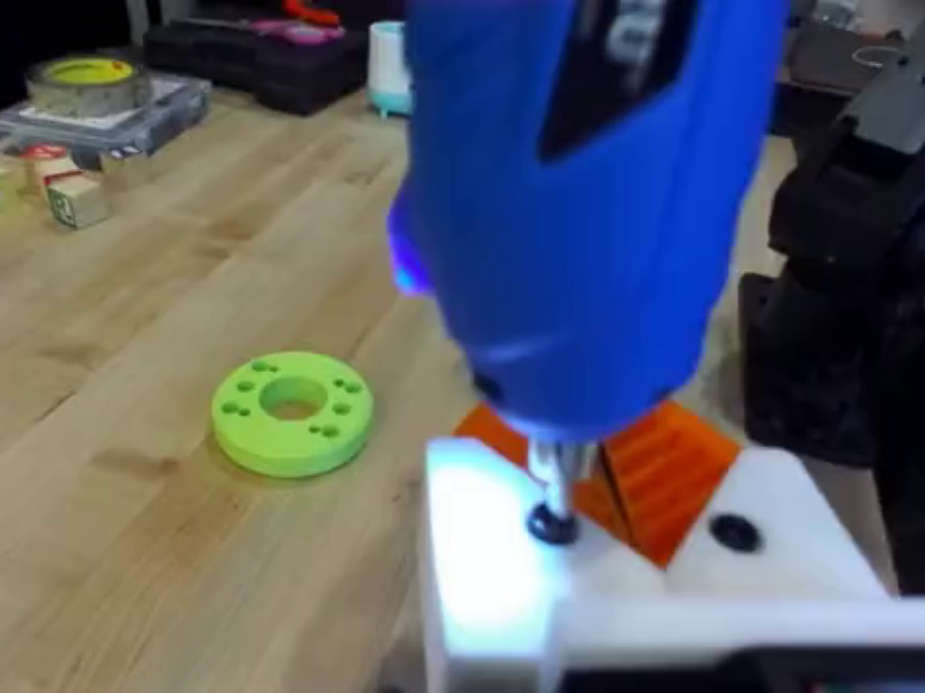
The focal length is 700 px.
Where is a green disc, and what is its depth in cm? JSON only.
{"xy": [291, 403], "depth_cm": 40.3}
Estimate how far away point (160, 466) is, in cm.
36.9
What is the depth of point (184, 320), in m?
0.47
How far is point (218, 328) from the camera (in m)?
0.47
